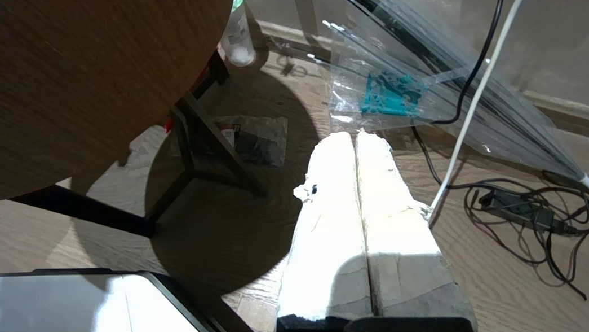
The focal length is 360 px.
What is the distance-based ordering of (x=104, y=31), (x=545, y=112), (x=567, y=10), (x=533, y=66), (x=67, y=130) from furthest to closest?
(x=545, y=112) → (x=533, y=66) → (x=567, y=10) → (x=67, y=130) → (x=104, y=31)

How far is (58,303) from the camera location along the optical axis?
0.434 meters

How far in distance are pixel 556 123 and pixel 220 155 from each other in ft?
2.144

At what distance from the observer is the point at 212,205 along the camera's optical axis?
71.5 cm

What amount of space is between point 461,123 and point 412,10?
20.3 cm

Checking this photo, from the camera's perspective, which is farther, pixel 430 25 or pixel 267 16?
pixel 267 16

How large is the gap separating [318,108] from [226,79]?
0.215 m

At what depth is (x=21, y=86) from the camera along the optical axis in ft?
0.640

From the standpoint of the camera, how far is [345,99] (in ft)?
1.998

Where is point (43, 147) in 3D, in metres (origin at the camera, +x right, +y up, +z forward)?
(-0.157, 0.012, 0.236)

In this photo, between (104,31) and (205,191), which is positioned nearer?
(104,31)

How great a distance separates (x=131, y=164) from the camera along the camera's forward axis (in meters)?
0.771

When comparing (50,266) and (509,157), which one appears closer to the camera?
(509,157)

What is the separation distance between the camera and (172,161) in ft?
2.498

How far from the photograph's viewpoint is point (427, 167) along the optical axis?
0.689 m

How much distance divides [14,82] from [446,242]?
65.0 centimetres

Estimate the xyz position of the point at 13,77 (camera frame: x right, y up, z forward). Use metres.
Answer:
(-0.139, 0.044, 0.189)

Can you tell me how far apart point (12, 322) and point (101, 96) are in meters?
0.359

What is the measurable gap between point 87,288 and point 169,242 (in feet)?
0.891

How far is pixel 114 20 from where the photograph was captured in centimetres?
20.6

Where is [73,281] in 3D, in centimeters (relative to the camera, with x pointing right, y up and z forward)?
(-25.7, -13.4, 43.8)

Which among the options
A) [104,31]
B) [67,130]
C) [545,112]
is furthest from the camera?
[545,112]

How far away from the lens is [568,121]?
2.175 ft
